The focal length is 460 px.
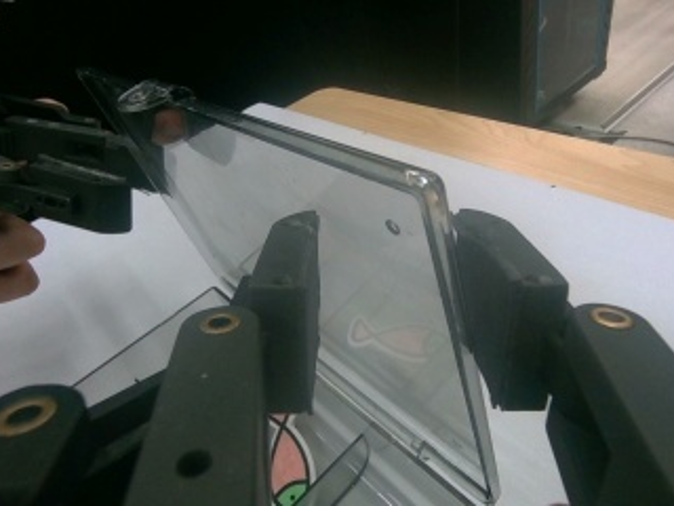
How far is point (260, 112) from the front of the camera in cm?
57.0

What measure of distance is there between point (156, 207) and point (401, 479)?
349 mm

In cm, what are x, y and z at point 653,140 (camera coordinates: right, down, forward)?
(102.2, -36.3, 142.4)

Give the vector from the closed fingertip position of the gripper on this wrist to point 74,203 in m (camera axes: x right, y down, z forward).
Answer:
(-0.120, -0.027, 0.078)

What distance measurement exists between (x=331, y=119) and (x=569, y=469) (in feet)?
1.70

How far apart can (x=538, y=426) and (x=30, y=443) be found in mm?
201

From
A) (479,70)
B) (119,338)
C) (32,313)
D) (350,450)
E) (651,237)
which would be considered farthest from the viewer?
(479,70)

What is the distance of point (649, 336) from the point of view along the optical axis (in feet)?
0.22

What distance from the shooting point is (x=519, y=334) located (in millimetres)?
80

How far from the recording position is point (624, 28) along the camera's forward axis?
2188mm

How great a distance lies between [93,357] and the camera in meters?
0.31

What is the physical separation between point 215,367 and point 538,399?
5.9cm

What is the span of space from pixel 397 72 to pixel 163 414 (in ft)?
4.17

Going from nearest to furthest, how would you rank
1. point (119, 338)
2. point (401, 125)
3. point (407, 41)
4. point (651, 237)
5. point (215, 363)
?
point (215, 363), point (651, 237), point (119, 338), point (401, 125), point (407, 41)

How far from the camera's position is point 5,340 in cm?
34.2

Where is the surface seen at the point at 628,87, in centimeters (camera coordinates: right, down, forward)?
(114.3, -64.8, 173.6)

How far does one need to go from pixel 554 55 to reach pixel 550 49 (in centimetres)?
4.7

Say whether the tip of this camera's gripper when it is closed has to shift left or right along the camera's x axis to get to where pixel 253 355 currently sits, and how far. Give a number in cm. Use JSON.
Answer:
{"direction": "left", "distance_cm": 2.5}

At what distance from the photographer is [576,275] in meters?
0.26

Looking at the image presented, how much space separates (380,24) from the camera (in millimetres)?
1119

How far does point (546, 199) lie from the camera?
1.038 ft

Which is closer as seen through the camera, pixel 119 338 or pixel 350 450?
pixel 350 450

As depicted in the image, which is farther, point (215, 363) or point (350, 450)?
point (350, 450)

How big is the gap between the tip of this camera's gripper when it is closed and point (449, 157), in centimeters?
30.1

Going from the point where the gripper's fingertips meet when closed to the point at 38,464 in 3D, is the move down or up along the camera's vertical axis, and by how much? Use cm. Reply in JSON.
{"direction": "down", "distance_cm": 1.7}

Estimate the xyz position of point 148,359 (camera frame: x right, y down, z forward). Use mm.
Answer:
(-100, 57, 247)
